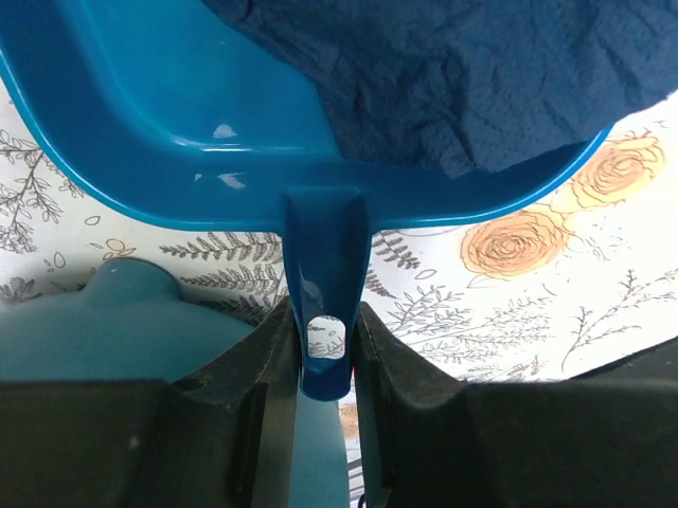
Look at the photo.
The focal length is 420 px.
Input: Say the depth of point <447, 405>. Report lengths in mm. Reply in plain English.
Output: The camera is separated from point <447, 405> by 33 mm.
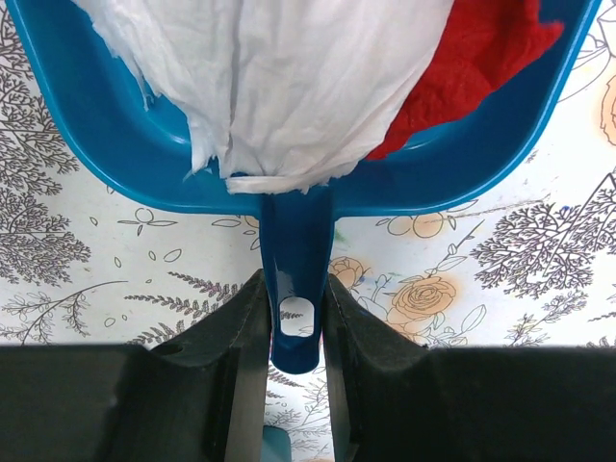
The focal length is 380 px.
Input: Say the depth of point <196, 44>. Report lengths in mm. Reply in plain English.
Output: The camera is separated from point <196, 44> by 75 mm.
